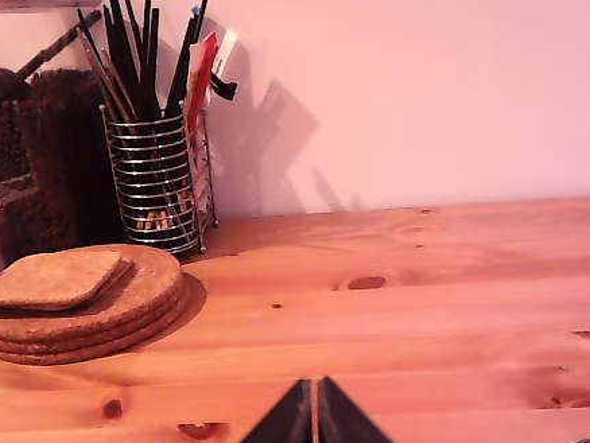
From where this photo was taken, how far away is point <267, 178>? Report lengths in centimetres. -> Point <267, 178> sits about 75.1 centimetres away.
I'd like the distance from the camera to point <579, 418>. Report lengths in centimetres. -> Looks like 36.1 centimetres.
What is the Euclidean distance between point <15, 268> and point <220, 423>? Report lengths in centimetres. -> ~24.5 centimetres
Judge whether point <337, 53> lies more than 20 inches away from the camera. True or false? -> true
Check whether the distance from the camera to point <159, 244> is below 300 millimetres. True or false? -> false
